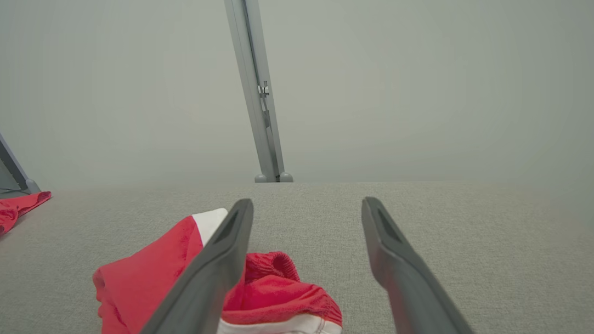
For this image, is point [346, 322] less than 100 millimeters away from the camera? No.
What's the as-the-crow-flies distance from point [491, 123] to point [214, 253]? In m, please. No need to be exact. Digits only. 0.72
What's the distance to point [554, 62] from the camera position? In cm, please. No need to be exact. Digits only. 52
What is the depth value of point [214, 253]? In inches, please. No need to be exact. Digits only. 3
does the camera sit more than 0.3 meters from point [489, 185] Yes.
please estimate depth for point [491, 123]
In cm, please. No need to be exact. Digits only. 60
